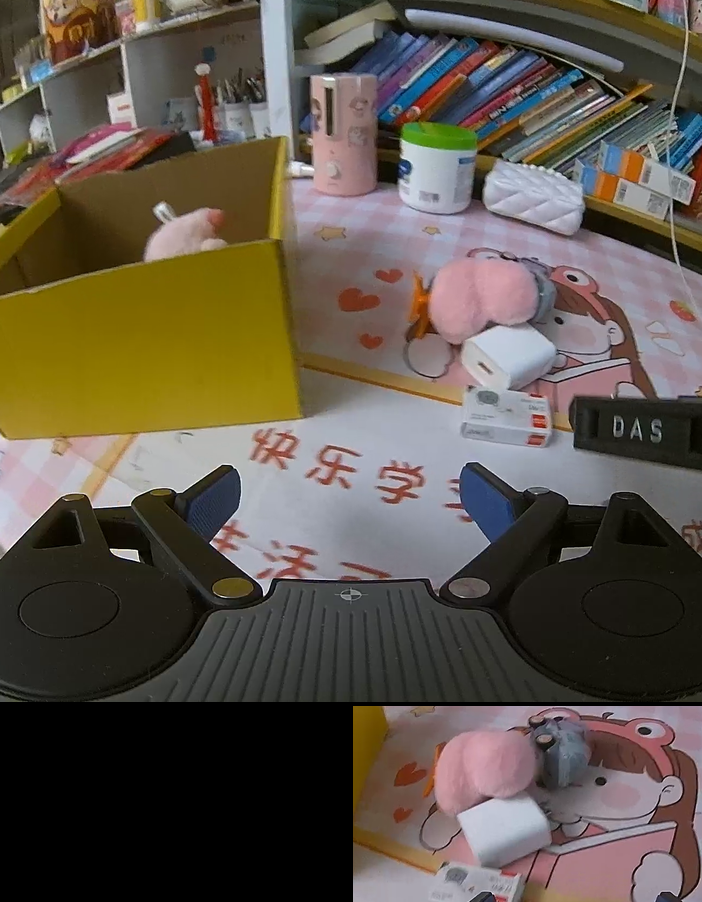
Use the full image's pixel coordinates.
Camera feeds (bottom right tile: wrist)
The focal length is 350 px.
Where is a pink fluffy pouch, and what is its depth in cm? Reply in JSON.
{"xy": [485, 769], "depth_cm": 21.9}
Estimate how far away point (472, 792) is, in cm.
22.7
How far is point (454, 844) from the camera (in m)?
0.240
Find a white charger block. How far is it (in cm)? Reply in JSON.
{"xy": [507, 835], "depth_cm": 21.3}
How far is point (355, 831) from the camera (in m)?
0.251
